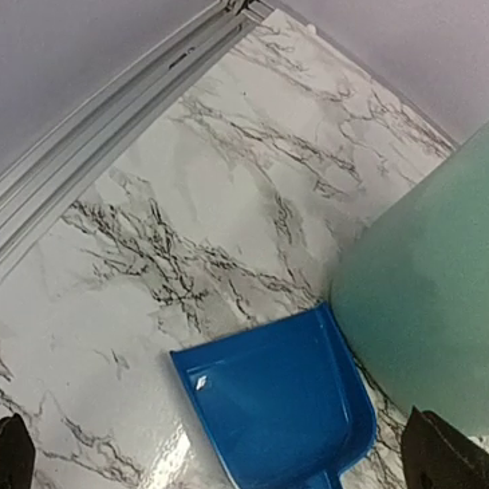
Input: Which edge of the image, right or left, is the gripper closer to than the handle is?
A) right
B) left
Output: B
Input: If a banner gradually covered the image from the top down, which of the blue dustpan or the handle would be hidden first?
A) the blue dustpan
B) the handle
Output: A
Input: To back off from the handle, should the gripper head left or right in the camera's view?
A) left
B) right
Output: A
